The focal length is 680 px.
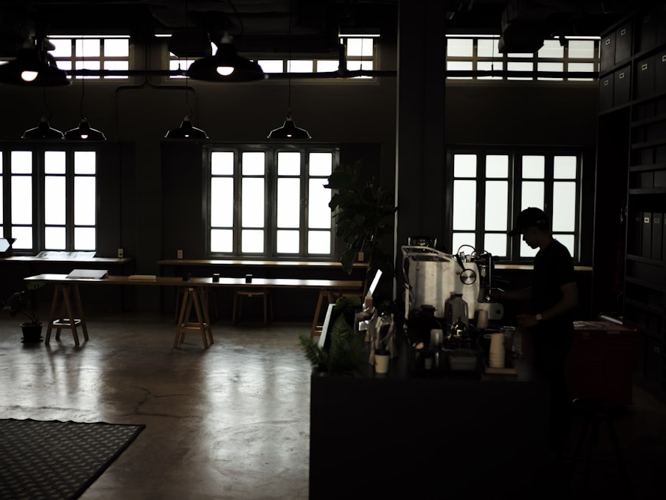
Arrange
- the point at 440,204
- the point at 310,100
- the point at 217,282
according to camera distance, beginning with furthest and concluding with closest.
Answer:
the point at 310,100
the point at 217,282
the point at 440,204

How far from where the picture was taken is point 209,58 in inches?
179

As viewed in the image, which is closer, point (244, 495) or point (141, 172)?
point (244, 495)

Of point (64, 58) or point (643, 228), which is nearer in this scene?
point (643, 228)

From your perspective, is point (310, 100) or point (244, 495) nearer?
point (244, 495)

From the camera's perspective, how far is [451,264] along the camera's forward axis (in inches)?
172

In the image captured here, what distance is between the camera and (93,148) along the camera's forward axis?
11135 millimetres

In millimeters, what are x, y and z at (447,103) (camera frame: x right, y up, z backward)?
(1786, 2278, -10616)

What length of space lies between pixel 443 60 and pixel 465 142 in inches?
199

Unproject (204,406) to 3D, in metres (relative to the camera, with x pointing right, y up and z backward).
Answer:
(-1.15, -1.40, -6.02)

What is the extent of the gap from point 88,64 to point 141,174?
2.10 metres

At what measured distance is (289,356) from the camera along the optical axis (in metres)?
8.10

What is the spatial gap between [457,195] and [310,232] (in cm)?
245

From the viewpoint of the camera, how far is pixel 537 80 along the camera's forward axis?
10.7 m

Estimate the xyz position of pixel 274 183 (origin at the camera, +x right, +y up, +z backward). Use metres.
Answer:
(-0.96, 1.09, -11.10)

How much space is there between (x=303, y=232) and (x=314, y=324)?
8.66 feet

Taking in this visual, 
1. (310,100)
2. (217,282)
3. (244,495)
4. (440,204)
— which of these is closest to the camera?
(244,495)

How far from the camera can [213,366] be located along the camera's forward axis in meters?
7.50

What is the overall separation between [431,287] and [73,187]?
850 centimetres

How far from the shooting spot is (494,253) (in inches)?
437

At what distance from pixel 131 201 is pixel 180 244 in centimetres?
107

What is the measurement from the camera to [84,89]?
1082 centimetres

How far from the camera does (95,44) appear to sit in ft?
36.3
